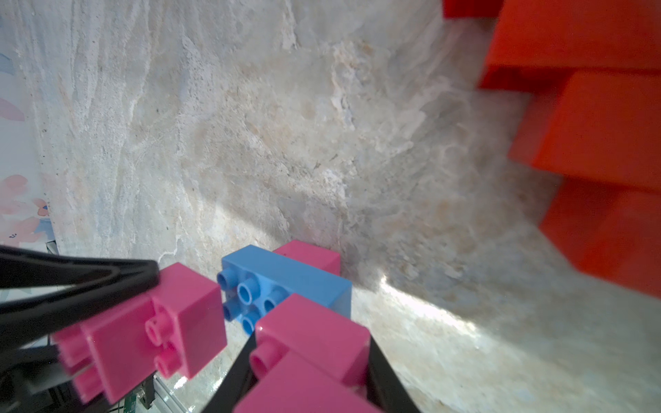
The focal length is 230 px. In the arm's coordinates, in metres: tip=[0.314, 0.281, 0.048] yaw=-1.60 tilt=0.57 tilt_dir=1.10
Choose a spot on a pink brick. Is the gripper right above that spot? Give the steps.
Pink brick: at (153, 329)
Where the gripper would land: (350, 294)
Error right in the image ≈ -0.046 m
Error up in the image ≈ 0.013 m, ignoring height (the point only appears below the landing spot because of the viewpoint)
Image right, in the arm's axes = (cos(yaw), sin(yaw)) = (cos(-1.60), sin(-1.60)) = (-0.029, -1.000)
Image up, in the arm's axes = (-sin(yaw), cos(yaw)) = (1.000, -0.029)
Move = error right × image right + error up × image up = -0.046 × (-0.029, -1.000) + 0.013 × (1.000, -0.029) = (0.014, 0.046) m
Target = tip + move = (0.314, 0.281) + (0.014, 0.046) = (0.328, 0.327) m
Length of the move = √(0.014² + 0.046²) = 0.048 m
Lined up (within 0.02 m)? 0.048 ≥ 0.02, so no
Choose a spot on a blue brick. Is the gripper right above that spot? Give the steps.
Blue brick: at (297, 279)
Where the gripper would land: (350, 294)
Error right in the image ≈ -0.012 m
Error up in the image ≈ 0.021 m
Image right, in the arm's axes = (cos(yaw), sin(yaw)) = (cos(-1.60), sin(-1.60)) = (-0.029, -1.000)
Image up, in the arm's axes = (-sin(yaw), cos(yaw)) = (1.000, -0.029)
Move = error right × image right + error up × image up = -0.012 × (-0.029, -1.000) + 0.021 × (1.000, -0.029) = (0.021, 0.011) m
Target = tip + move = (0.314, 0.281) + (0.021, 0.011) = (0.335, 0.292) m
Length of the move = √(0.021² + 0.011²) = 0.024 m
Lined up (within 0.02 m)? 0.024 ≥ 0.02, so no
